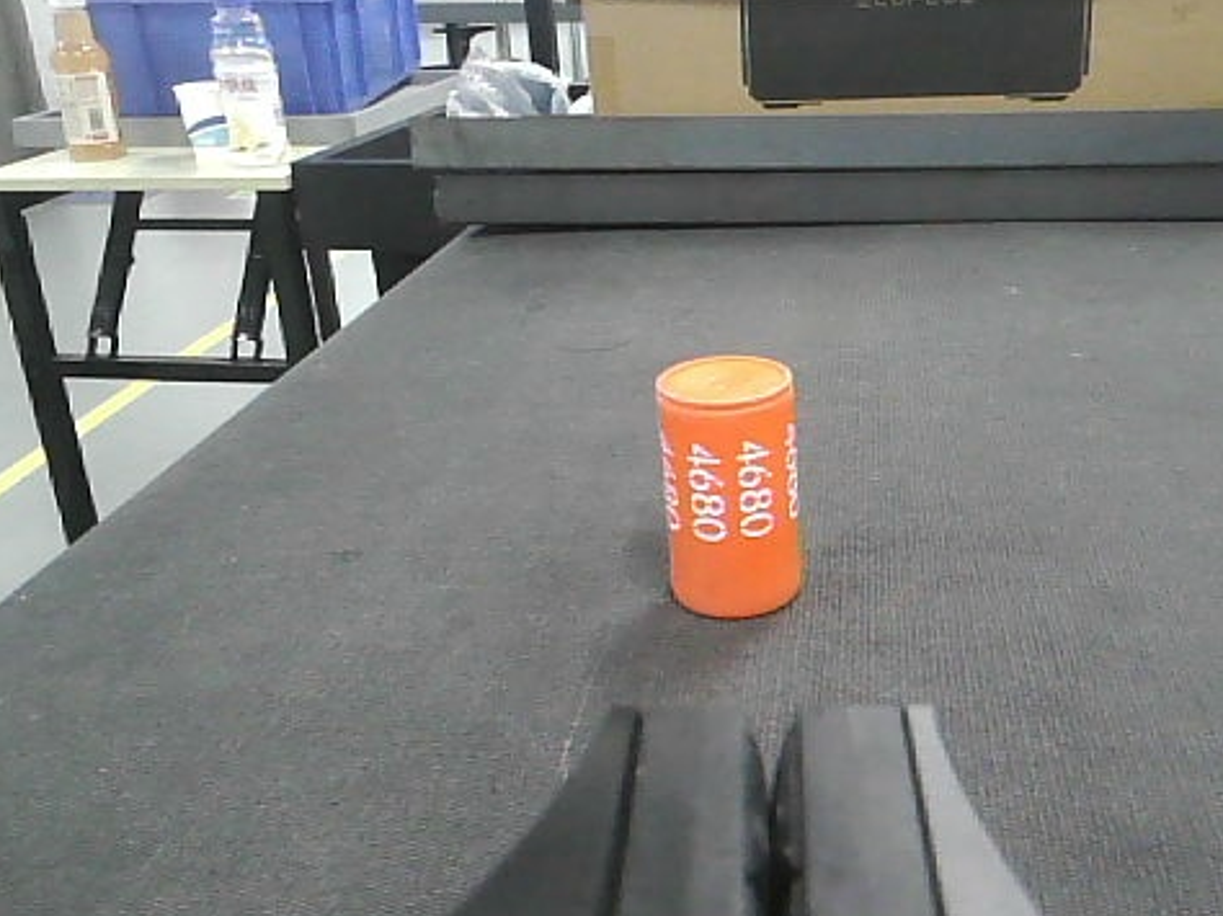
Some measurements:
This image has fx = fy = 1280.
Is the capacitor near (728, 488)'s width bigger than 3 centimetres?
Yes.
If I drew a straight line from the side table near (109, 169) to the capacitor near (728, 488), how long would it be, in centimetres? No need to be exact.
About 130 centimetres.
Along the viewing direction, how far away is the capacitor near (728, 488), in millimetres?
About 411 millimetres.
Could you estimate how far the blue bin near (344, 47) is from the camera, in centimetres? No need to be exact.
About 154 centimetres.
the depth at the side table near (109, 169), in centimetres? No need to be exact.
About 145 centimetres.
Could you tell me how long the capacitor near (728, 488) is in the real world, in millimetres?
About 88 millimetres.
